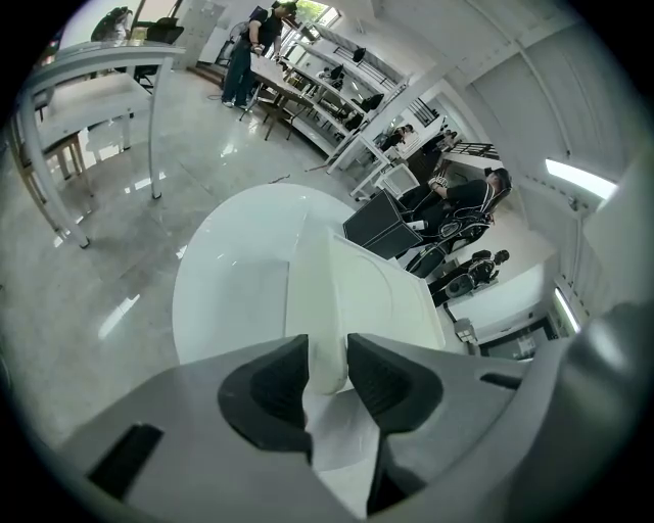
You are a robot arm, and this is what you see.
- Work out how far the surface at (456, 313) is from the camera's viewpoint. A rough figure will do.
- approx. 273 cm
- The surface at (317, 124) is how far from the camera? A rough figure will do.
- approx. 255 cm
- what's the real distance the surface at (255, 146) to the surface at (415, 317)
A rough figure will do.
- approx. 208 cm
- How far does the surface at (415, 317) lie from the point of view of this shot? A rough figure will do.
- approx. 17 cm
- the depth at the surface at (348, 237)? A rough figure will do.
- approx. 31 cm
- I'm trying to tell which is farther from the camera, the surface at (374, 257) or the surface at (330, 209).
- the surface at (330, 209)
